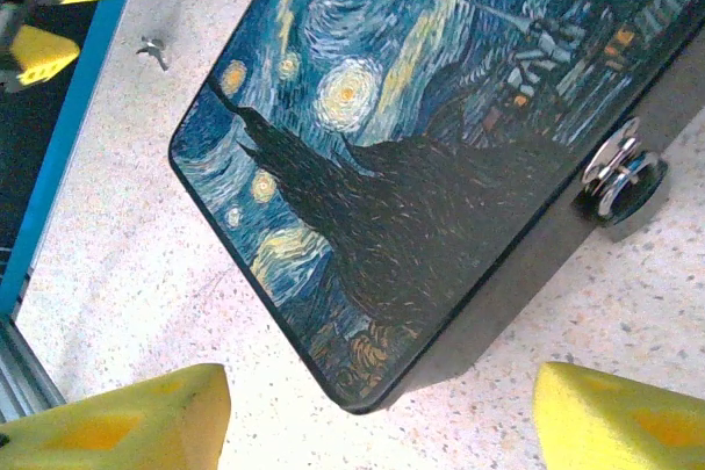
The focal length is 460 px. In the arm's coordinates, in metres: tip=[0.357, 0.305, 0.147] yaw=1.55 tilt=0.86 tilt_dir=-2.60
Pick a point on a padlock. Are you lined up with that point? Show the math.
Padlock: pixel (623, 176)
Going straight down, the gripper lands at: (539, 352)
Offset right in the picture ≈ 0.046 m
Offset up in the picture ≈ 0.058 m
Picture right, in the arm's axes = (cos(yaw), sin(yaw)) = (cos(1.55), sin(1.55)) = (0.021, 1.000)
Picture up, in the arm's axes = (-sin(yaw), cos(yaw)) = (-1.000, 0.021)
Move = offset right × picture right + offset up × picture up = 0.046 × (0.021, 1.000) + 0.058 × (-1.000, 0.021) = (-0.057, 0.047) m
New position = tip + move = (0.357, 0.305) + (-0.057, 0.047) = (0.300, 0.352) m
Length of the move = √((-0.057)² + 0.047²) = 0.074 m
Lined up (within 0.02 m)? 0.074 ≥ 0.02, so no
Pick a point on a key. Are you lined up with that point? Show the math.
Key: pixel (151, 49)
Going straight down, the gripper lands at: (539, 352)
Offset right in the picture ≈ -0.328 m
Offset up in the picture ≈ 0.269 m
Picture right, in the arm's axes = (cos(yaw), sin(yaw)) = (cos(1.55), sin(1.55)) = (0.021, 1.000)
Picture up, in the arm's axes = (-sin(yaw), cos(yaw)) = (-1.000, 0.021)
Move = offset right × picture right + offset up × picture up = -0.328 × (0.021, 1.000) + 0.269 × (-1.000, 0.021) = (-0.276, -0.322) m
New position = tip + move = (0.357, 0.305) + (-0.276, -0.322) = (0.081, -0.017) m
Length of the move = √((-0.276)² + (-0.322)²) = 0.424 m
Lined up (within 0.02 m)? 0.424 ≥ 0.02, so no
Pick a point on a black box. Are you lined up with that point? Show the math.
Black box: pixel (385, 108)
Going straight down, the gripper lands at: (539, 352)
Offset right in the picture ≈ -0.026 m
Offset up in the picture ≈ 0.090 m
Picture right, in the arm's axes = (cos(yaw), sin(yaw)) = (cos(1.55), sin(1.55)) = (0.021, 1.000)
Picture up, in the arm's axes = (-sin(yaw), cos(yaw)) = (-1.000, 0.021)
Move = offset right × picture right + offset up × picture up = -0.026 × (0.021, 1.000) + 0.090 × (-1.000, 0.021) = (-0.091, -0.024) m
New position = tip + move = (0.357, 0.305) + (-0.091, -0.024) = (0.266, 0.281) m
Length of the move = √((-0.091)² + (-0.024)²) = 0.094 m
Lined up (within 0.02 m)? 0.094 ≥ 0.02, so no
